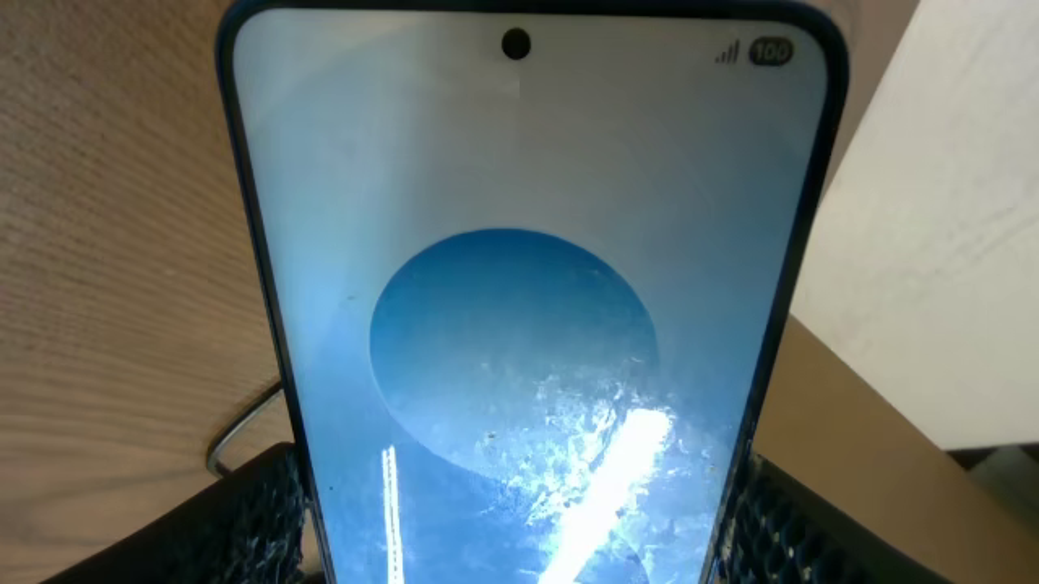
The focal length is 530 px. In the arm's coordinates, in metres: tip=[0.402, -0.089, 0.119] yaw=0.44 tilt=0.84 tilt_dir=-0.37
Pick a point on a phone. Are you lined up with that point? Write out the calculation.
Phone: at (531, 167)
Spot straight below the gripper: (518, 478)
Gap right in the picture ~ 0.017 m
Gap up in the picture ~ 0.052 m
Picture right, in the arm's axes = (cos(yaw), sin(yaw)) = (cos(0.44), sin(0.44)) = (0.905, 0.426)
Picture up, in the arm's axes = (-sin(yaw), cos(yaw)) = (-0.426, 0.905)
Move = gap right * picture right + gap up * picture up = 0.017 * (0.905, 0.426) + 0.052 * (-0.426, 0.905) = (-0.007, 0.054) m
Goal = tip + move = (0.402, -0.089) + (-0.007, 0.054) = (0.395, -0.035) m
Length of the move = sqrt((-0.007)**2 + 0.054**2) = 0.054 m
Lined up (within 0.02 m)? 0.054 >= 0.02, so no
